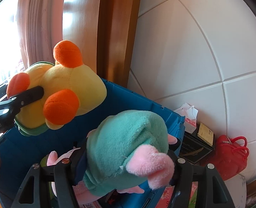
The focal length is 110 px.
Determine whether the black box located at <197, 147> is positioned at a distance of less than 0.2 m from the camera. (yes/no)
no
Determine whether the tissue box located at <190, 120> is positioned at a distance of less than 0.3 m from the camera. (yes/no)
no
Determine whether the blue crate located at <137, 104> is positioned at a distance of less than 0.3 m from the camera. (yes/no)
no
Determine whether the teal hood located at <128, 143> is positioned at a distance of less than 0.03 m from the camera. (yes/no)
no
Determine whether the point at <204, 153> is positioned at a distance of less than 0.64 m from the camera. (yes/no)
yes
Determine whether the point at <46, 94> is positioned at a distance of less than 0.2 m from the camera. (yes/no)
yes
